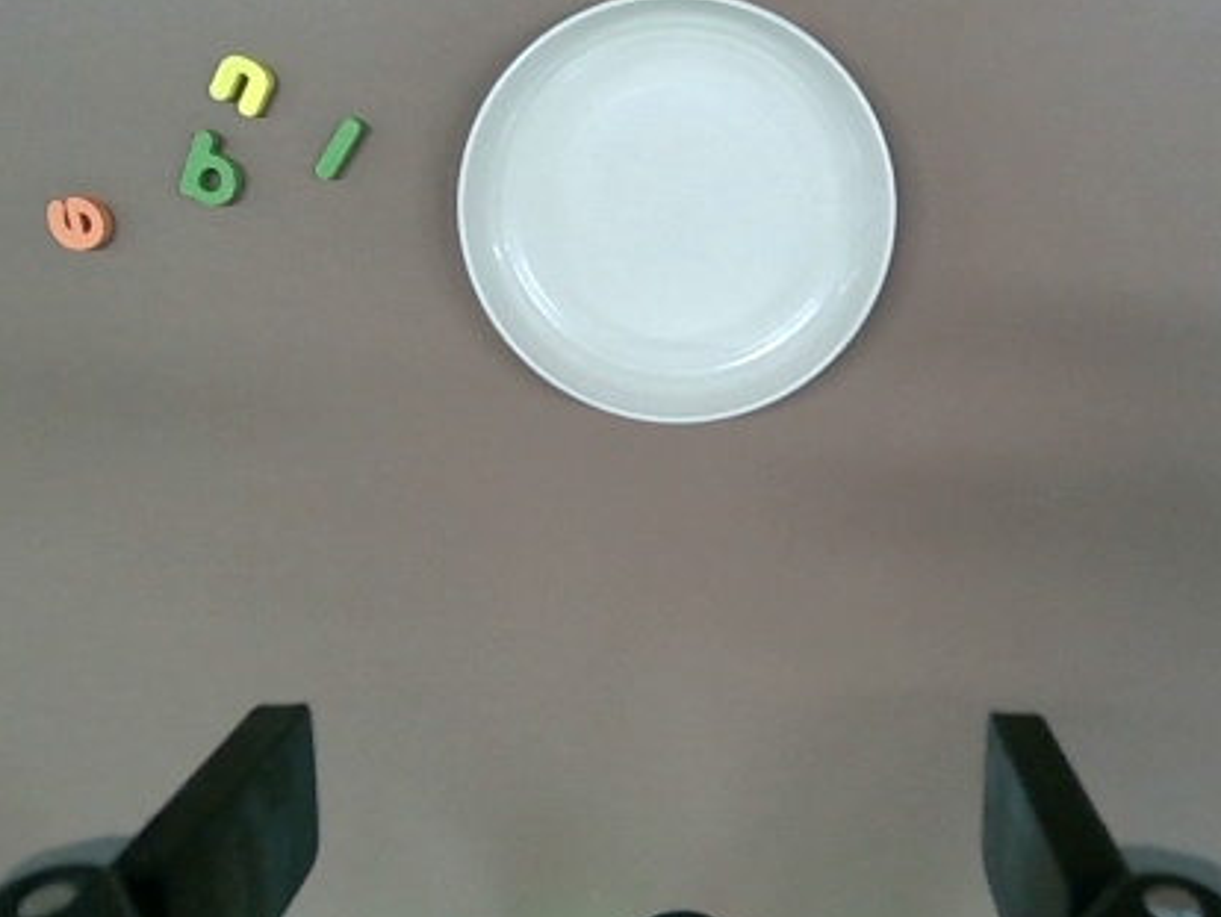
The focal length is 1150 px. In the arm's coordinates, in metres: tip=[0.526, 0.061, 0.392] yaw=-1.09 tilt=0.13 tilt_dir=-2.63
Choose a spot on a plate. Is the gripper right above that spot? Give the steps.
Plate: at (679, 207)
Where the gripper would land: (700, 249)
Offset right in the image ~ -0.009 m
Offset up in the image ~ 0.020 m
Image right, in the arm's axes = (cos(yaw), sin(yaw)) = (cos(-1.09), sin(-1.09)) = (0.462, -0.887)
Image up, in the arm's axes = (-sin(yaw), cos(yaw)) = (0.887, 0.462)
Move = offset right * image right + offset up * image up = -0.009 * (0.462, -0.887) + 0.020 * (0.887, 0.462) = (0.014, 0.017) m
New position = tip + move = (0.526, 0.061) + (0.014, 0.017) = (0.540, 0.078) m
Length of the move = sqrt(0.014**2 + 0.017**2) = 0.022 m
Lined up (within 0.02 m)? 0.022 >= 0.02, so no
